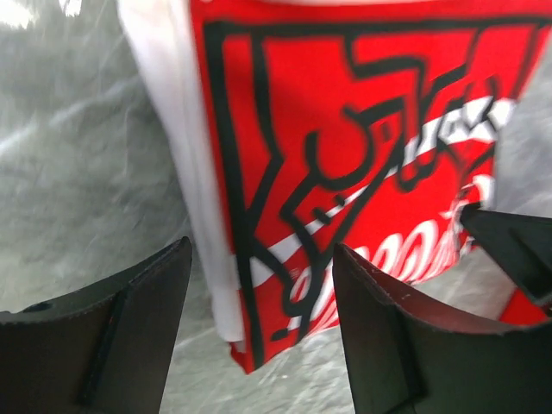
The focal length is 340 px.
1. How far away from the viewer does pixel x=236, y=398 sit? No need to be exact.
9 inches from the camera.
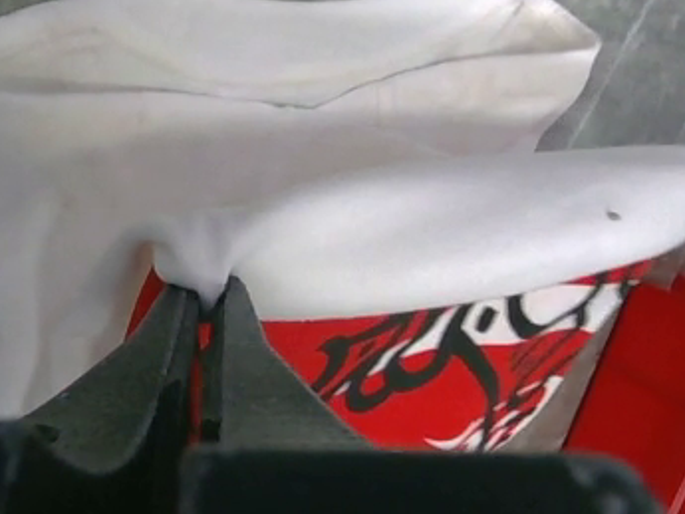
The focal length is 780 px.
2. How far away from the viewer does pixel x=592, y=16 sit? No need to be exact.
15 inches from the camera.
